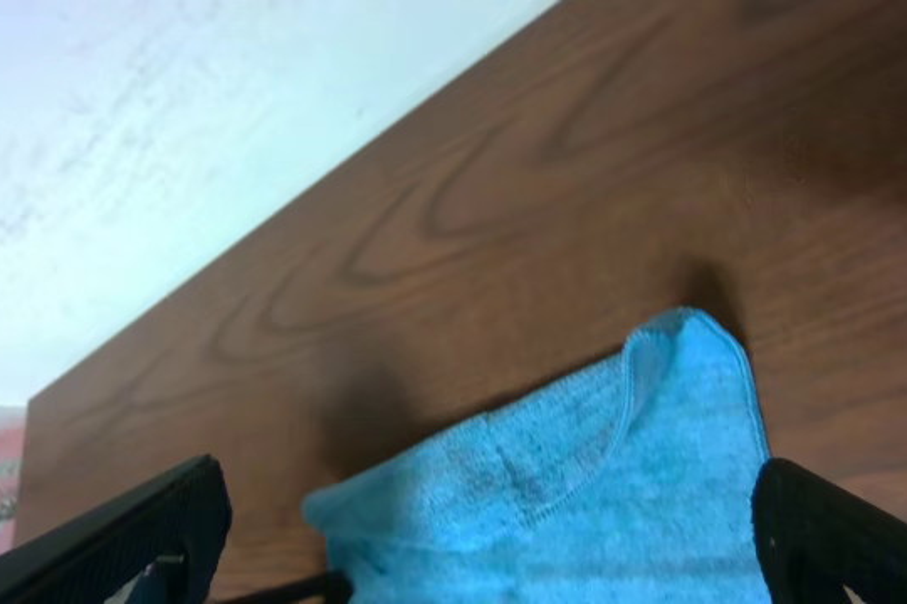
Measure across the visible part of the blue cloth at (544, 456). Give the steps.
True span ≈ 21.0 cm
Edges: (397, 456), (766, 456)
Apparent span = 766 - 397 = 369 px
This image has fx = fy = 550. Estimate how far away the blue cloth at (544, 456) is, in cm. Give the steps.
Distance from the camera = focal length × true span / apparent span = 550 × 21.0 / 369 = 31.3 cm
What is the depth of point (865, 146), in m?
0.25
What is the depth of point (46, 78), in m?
0.38
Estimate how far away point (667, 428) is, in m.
0.27
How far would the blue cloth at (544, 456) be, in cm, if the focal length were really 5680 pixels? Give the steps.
Distance from the camera = focal length × true span / apparent span = 5680 × 21.0 / 369 = 323.3 cm
